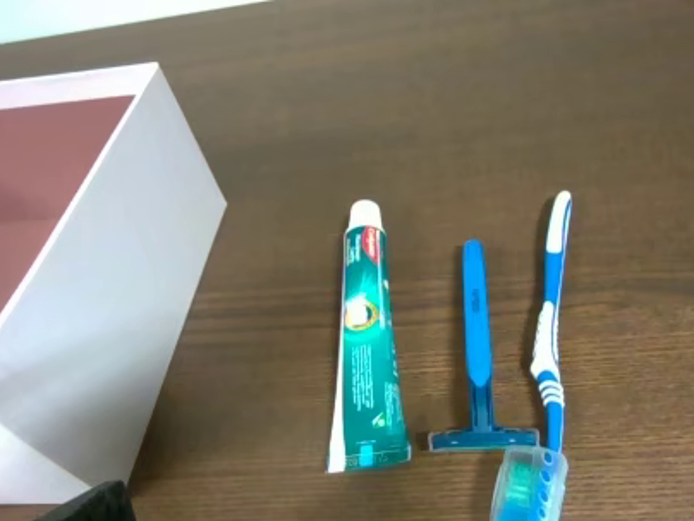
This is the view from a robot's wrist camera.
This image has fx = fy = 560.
The gripper must shift which way to line up with the toothbrush at (547,346), left or right?
right
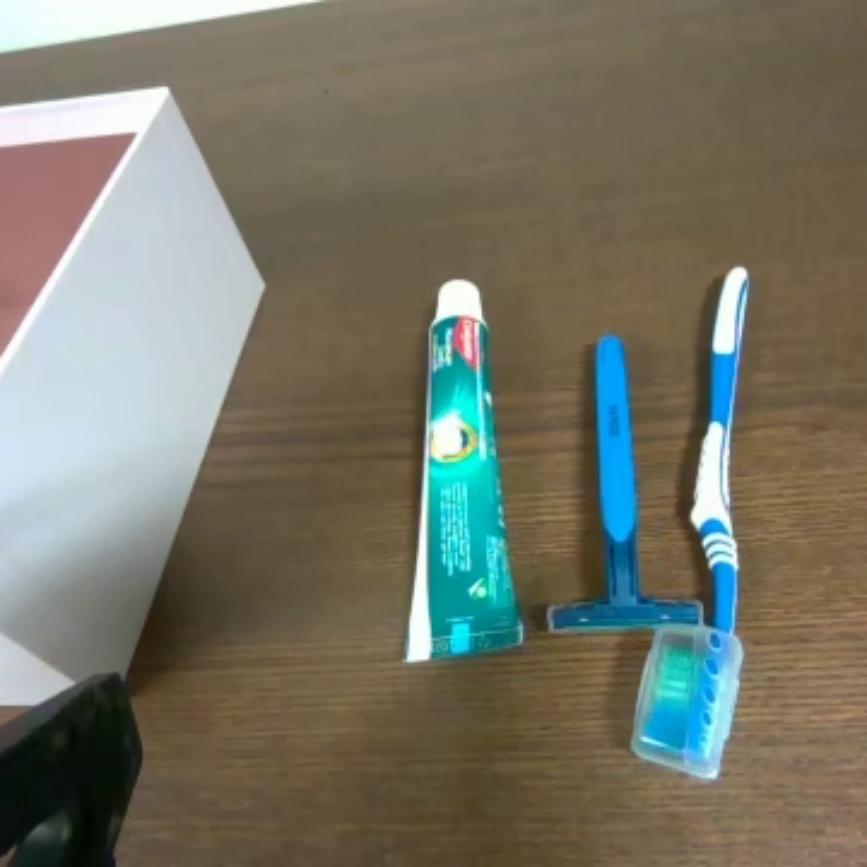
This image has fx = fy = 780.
The gripper must shift which way to line up with the teal Colgate toothpaste tube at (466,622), left or right?
left
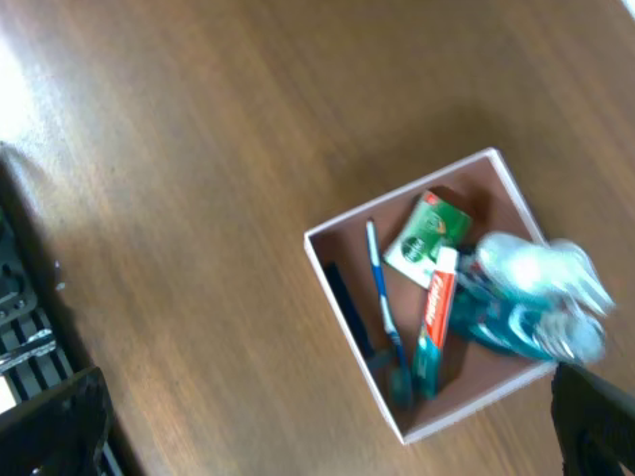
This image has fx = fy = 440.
The gripper must shift which way to line up with the teal toothpaste tube at (442,286), left or right?
right
